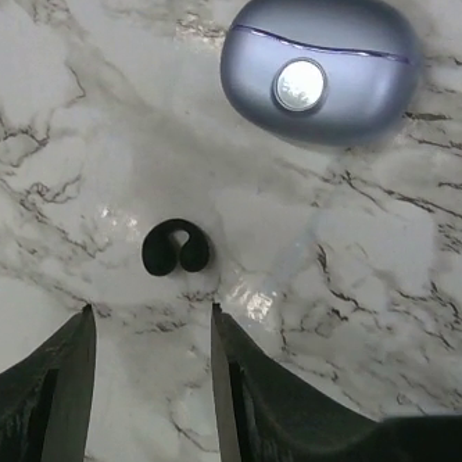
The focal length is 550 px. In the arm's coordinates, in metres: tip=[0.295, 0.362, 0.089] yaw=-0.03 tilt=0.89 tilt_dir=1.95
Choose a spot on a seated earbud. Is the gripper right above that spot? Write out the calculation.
Seated earbud: pixel (160, 249)
Where the gripper would land: (239, 291)
Offset right in the image ~ -0.029 m
Offset up in the image ~ 0.016 m
Image right, in the arm's axes = (cos(yaw), sin(yaw)) = (cos(-0.03), sin(-0.03)) = (1.000, -0.030)
Image up, in the arm's axes = (-sin(yaw), cos(yaw)) = (0.030, 1.000)
Move = offset right * image right + offset up * image up = -0.029 * (1.000, -0.030) + 0.016 * (0.030, 1.000) = (-0.029, 0.017) m
New position = tip + move = (0.295, 0.362) + (-0.029, 0.017) = (0.266, 0.379) m
Distance to move = sqrt((-0.029)**2 + 0.017**2) = 0.034 m
Lined up (within 0.02 m)? 0.034 >= 0.02, so no
